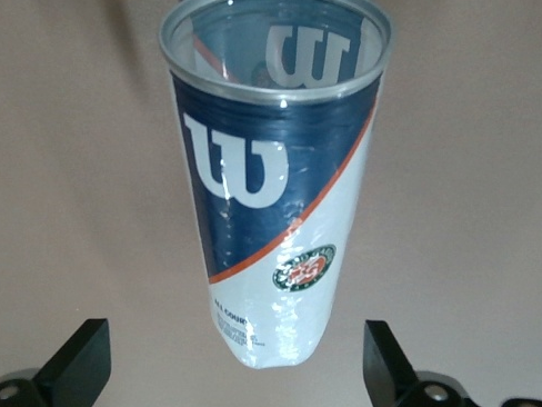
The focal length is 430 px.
1. how much to move the arm left or right and up or down so it lines up with the blue Wilson tennis ball can at <277, 60>
Use metres. Return JSON. Use signs: + is right and up.
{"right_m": 0.015, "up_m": 0.108}
2. Give the along-axis distance from the fingertip plane to the blue Wilson tennis ball can at <277, 60>. Use metres. Return JSON.
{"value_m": 0.010}
